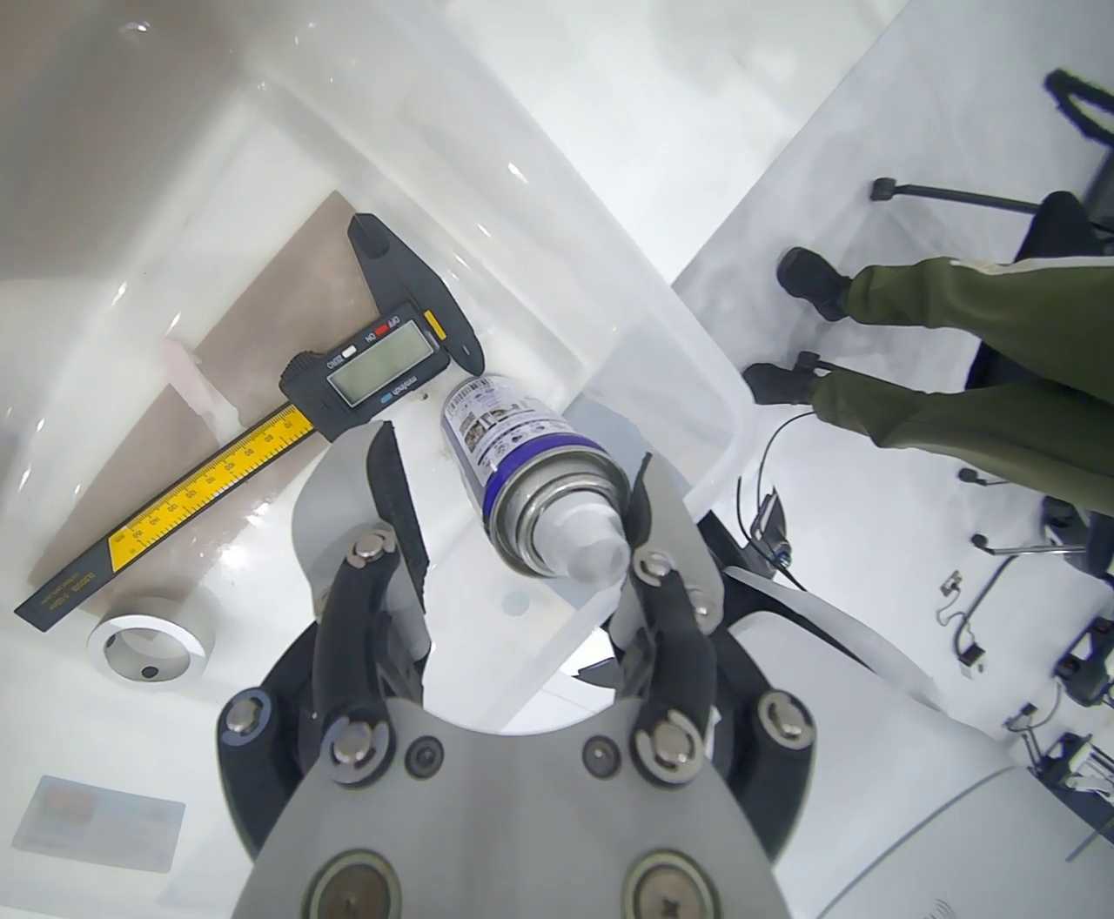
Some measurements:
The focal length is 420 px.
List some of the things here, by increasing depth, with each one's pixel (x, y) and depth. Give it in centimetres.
- clear plastic bin: [156, 157], 12.9 cm
- brown cardboard sheet: [314, 294], 16.0 cm
- digital caliper: [419, 329], 16.1 cm
- white tape roll: [147, 643], 19.3 cm

